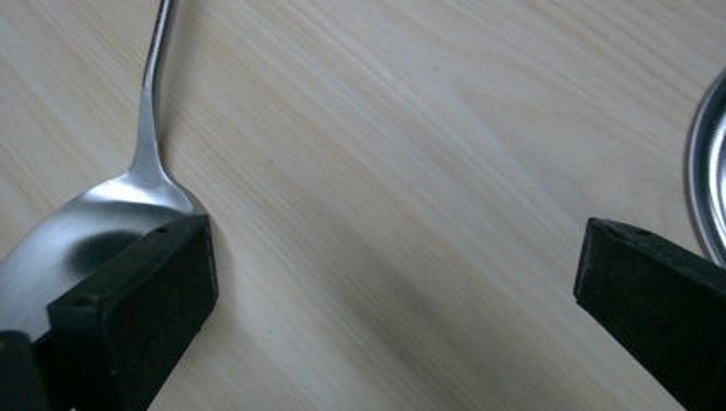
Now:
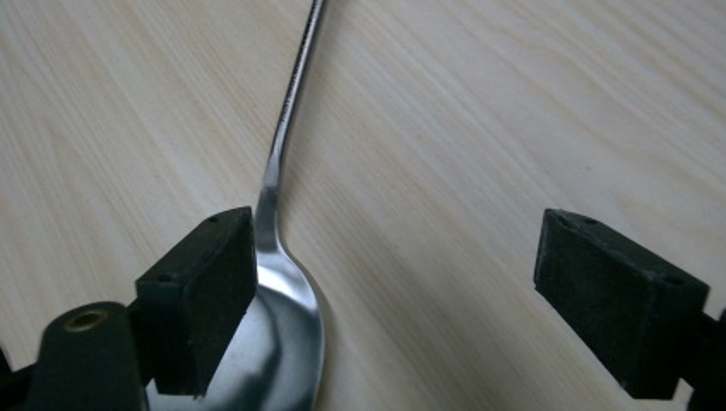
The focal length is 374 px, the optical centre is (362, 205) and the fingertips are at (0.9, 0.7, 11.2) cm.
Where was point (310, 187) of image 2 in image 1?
[190, 119]
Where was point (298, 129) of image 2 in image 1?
[173, 66]
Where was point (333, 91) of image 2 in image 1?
[206, 33]
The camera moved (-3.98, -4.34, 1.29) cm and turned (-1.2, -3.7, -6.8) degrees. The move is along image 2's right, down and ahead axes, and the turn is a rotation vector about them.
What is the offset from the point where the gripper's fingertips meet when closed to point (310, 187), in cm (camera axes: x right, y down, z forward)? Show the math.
In image 1: (190, 119)
Lens distortion: small
With the camera's turn undone = (190, 119) rotated by (1.2, 3.7, 6.8) degrees = (229, 95)
Disparity in y = 95 − 187 = -92 px
Pixels from centre = 95 − 205 = -110 px
Depth = (focal length × move down − pixels from centre × move ahead) / disparity = (374 × (-4.34) − (-110) × 1.29) / (-92) = (-1623.16 − (-141.9)) / (-92) = -1481.26 / (-92) = 16.1 cm
Right of the camera = (x − centre x) × depth / focal length = (310 − 362) × 16.1 / 374 = -2.2 cm
Down from the camera = (y − centre y) × depth / focal length = (187 − 205) × 16.1 / 374 = -0.8 cm
Offset = (right, down, depth) − fingertips = (-2.2, -0.8, 16.1) − (0.9, 0.7, 11.2) = (-3.1, -1.5, 4.9) cm
Is that point where the fingertips would close? no
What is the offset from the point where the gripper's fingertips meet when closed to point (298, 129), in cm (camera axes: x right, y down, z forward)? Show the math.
In image 1: (173, 66)
Lens distortion: small
With the camera's turn undone = (173, 66) rotated by (1.2, 3.7, 6.8) degrees = (219, 41)
Disparity in y = 41 − 129 = -88 px
Pixels from centre = 41 − 205 = -164 px
Depth = (focal length × move down − pixels from centre × move ahead) / disparity = (374 × (-4.34) − (-164) × 1.29) / (-88) = (-1623.16 − (-211.56)) / (-88) = -1411.6 / (-88) = 16.0 cm
Right of the camera = (x − centre x) × depth / focal length = (298 − 362) × 16.0 / 374 = -2.7 cm
Down from the camera = (y − centre y) × depth / focal length = (129 − 205) × 16.0 / 374 = -3.3 cm
Offset = (right, down, depth) − fingertips = (-2.7, -3.3, 16.0) − (0.9, 0.7, 11.2) = (-3.6, -4.0, 4.8) cm
Is that point where the fingertips would close? no
